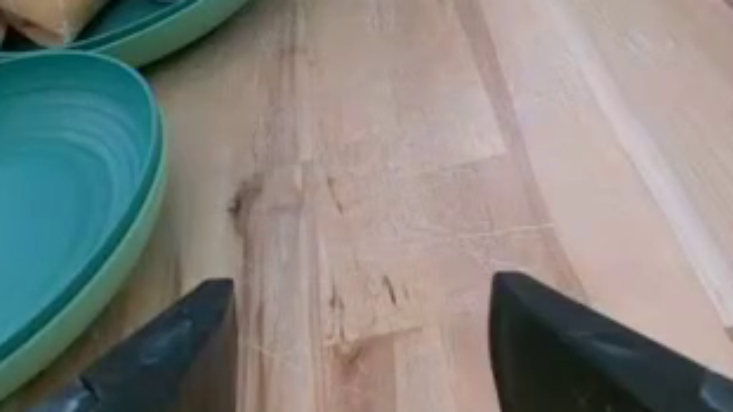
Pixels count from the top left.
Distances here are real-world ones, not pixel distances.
Next, the distance between the spot at (265, 48) and the spot at (41, 203). No need to be exact. Approx. 17 centimetres
Next, the distance between the spot at (630, 67) and the spot at (597, 323). No need to be exact. Approx. 30 centimetres
Next, the distance between the spot at (293, 201) and the spot at (272, 361). No need to be exact. Approx. 9 centimetres
So how far away from us is the spot at (265, 48) in this picture? No need to be exact. Approx. 47 centimetres
Looking at this photo, what's the depth of the spot at (597, 323)? No need to be exact. Approx. 9 centimetres
